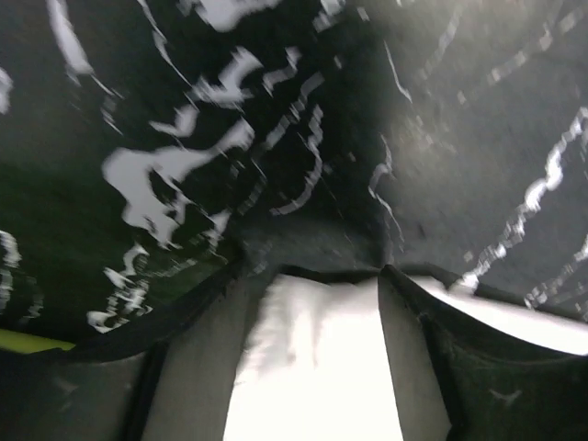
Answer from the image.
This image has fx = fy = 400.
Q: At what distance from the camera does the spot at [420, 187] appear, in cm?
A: 12.9
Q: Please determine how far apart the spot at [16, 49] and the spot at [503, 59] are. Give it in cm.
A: 12.5
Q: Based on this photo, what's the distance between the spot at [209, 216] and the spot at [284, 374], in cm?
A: 8.0
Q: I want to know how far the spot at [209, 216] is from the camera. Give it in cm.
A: 13.7
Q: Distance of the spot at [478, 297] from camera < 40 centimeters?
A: Yes
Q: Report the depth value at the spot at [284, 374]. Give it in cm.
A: 17.2
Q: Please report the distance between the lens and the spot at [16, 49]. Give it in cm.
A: 10.3
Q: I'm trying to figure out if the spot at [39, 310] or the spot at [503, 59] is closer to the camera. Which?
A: spot at [503, 59]
